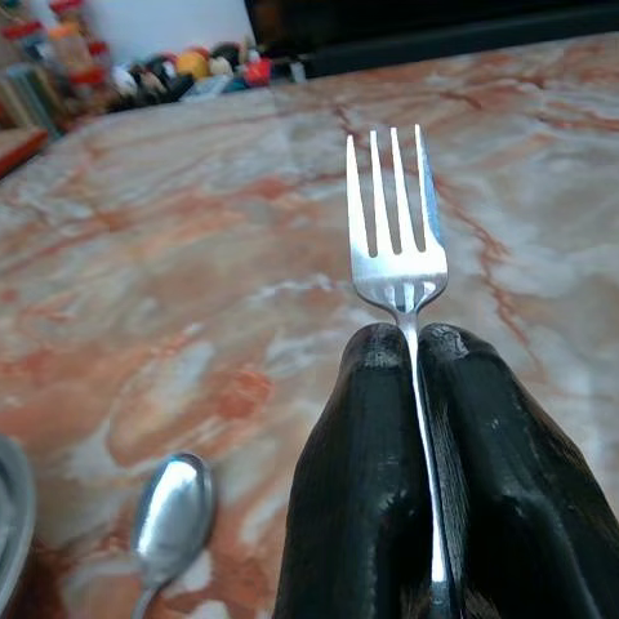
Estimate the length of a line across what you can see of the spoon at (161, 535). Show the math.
Real span: about 3.4 cm
Edge pixels: (134, 530), (204, 544)
Span in the image = sqrt((204 - 134)^2 + (544 - 530)^2) = 71 px
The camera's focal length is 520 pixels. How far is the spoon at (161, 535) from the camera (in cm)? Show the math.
Distance from the camera = focal length * real span / span in the image = 520 * 3.4 / 71 = 24.9 cm
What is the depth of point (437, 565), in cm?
7.0
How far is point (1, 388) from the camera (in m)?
0.37
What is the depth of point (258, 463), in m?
0.28
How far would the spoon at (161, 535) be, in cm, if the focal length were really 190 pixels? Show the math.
Distance from the camera = focal length * real span / span in the image = 190 * 3.4 / 71 = 9.1 cm
